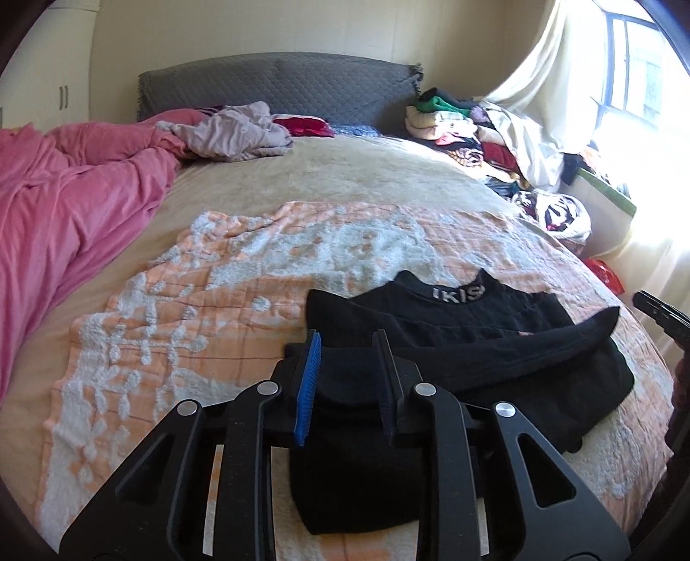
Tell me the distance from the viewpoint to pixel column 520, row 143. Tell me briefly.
It's about 4.4 ft away.

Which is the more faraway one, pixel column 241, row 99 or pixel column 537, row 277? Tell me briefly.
It's pixel column 241, row 99.

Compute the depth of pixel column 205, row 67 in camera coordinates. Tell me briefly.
Its depth is about 4.2 ft.

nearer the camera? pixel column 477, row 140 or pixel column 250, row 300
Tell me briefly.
Pixel column 250, row 300, it seems.

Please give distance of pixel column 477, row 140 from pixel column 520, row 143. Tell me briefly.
Close to 1.1 ft.

